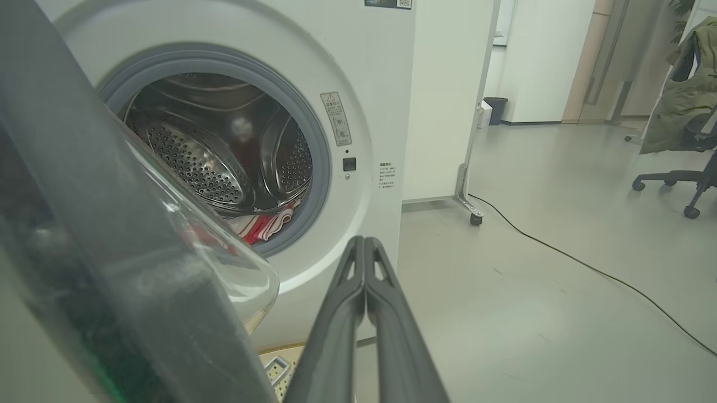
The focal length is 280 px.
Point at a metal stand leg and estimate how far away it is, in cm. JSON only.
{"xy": [476, 216], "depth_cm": 116.7}
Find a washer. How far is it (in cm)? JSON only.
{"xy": [310, 48], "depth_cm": 35.0}
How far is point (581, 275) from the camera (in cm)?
90.4
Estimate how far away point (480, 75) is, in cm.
101.3
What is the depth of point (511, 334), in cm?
70.3
